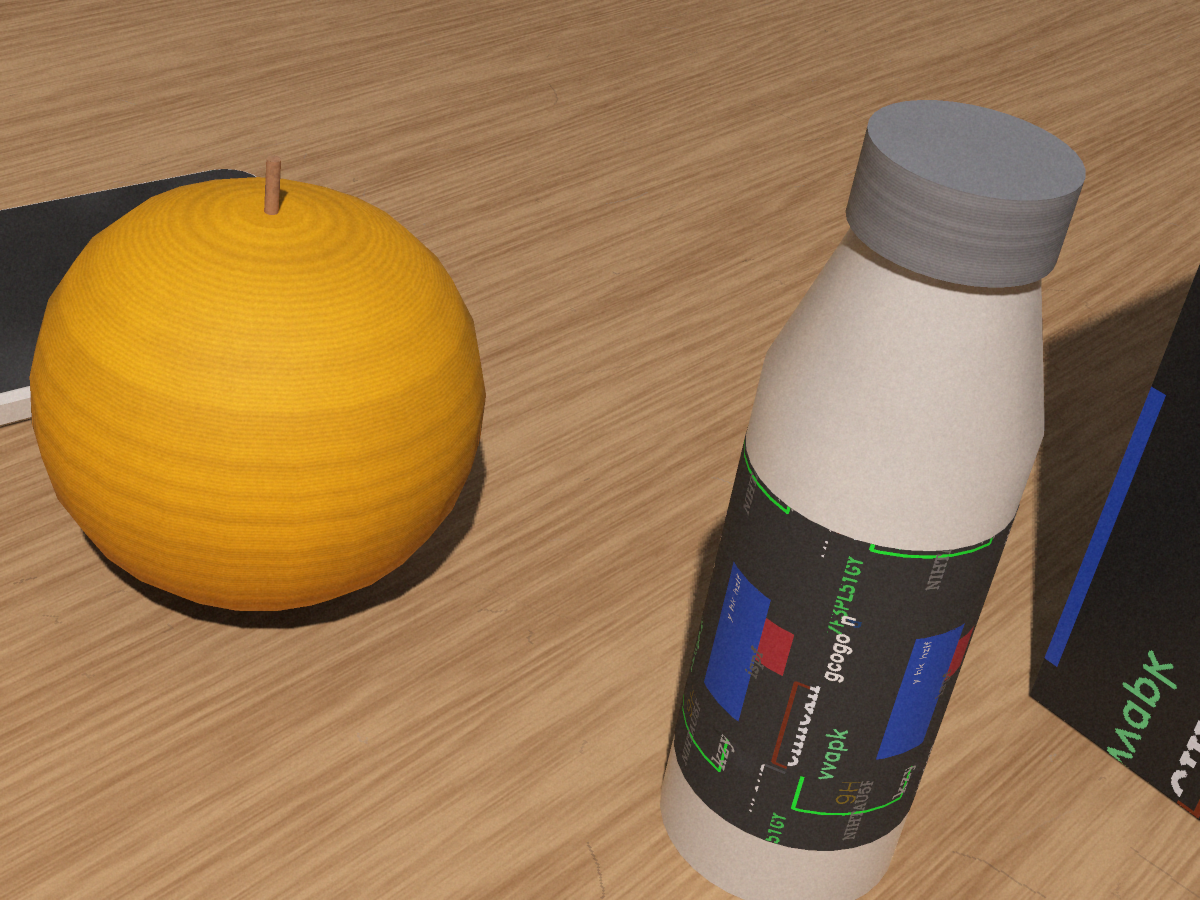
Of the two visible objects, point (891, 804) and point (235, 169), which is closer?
point (891, 804)

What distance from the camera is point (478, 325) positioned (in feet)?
1.418

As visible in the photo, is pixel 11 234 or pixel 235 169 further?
pixel 235 169

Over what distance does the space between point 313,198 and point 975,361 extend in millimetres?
132

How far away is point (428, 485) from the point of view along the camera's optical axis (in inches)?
12.20

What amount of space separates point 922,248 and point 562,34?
1.262ft

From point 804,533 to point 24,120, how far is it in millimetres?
316

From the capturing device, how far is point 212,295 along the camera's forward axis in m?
0.291

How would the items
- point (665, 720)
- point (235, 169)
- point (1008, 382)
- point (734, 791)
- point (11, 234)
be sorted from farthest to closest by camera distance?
point (235, 169), point (11, 234), point (665, 720), point (734, 791), point (1008, 382)

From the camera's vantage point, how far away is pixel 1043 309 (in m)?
0.483

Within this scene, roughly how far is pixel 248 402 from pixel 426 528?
0.047m

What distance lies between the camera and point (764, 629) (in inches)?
10.48

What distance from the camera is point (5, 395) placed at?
36.6 centimetres

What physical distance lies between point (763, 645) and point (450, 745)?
7.3cm

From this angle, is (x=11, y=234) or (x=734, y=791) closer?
(x=734, y=791)

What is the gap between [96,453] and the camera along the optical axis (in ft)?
0.966

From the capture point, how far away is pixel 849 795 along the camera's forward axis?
0.279m

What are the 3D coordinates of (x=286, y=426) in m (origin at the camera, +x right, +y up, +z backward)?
(-0.052, 0.004, -0.289)

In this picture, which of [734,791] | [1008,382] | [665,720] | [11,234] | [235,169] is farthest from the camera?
[235,169]

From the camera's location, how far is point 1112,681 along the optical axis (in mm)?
331

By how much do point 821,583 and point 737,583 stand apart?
1.7cm

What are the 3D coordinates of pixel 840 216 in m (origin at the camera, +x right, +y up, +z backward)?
(0.070, 0.068, -0.512)

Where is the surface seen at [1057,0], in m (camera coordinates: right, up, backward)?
(0.183, 0.180, -0.700)
